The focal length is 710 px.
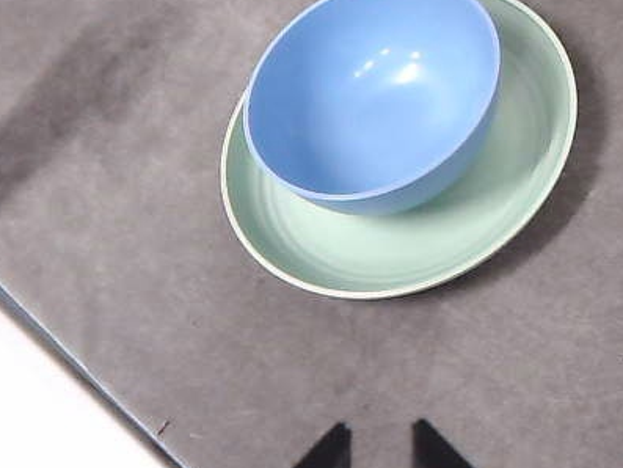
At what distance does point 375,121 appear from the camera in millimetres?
406

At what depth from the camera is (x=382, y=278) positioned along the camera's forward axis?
1.166ft

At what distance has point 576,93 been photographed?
37.6 cm

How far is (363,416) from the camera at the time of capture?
34.1 centimetres

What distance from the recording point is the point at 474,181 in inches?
14.42

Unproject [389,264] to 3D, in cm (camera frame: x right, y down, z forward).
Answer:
(4.0, 1.6, 36.3)

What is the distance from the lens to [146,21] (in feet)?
1.789

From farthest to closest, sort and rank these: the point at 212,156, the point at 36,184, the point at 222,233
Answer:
the point at 36,184 > the point at 212,156 > the point at 222,233

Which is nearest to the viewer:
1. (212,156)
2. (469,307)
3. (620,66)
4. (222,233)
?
(469,307)

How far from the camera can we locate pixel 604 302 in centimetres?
31.8

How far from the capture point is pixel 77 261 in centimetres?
46.2

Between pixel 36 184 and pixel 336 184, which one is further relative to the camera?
pixel 36 184

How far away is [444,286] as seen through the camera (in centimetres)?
35.5

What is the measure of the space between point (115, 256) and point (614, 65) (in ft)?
1.024

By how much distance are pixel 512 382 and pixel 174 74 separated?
319 millimetres

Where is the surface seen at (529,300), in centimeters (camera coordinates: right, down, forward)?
(10.5, 3.2, 33.3)

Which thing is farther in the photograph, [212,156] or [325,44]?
[212,156]

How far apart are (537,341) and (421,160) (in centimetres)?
11.7

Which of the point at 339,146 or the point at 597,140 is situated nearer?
the point at 597,140

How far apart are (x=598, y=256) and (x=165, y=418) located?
24.0 centimetres

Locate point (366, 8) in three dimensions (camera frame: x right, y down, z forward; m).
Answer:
(0.031, -0.124, 0.397)

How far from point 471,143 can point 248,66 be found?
0.680ft

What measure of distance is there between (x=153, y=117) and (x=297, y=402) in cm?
23.6
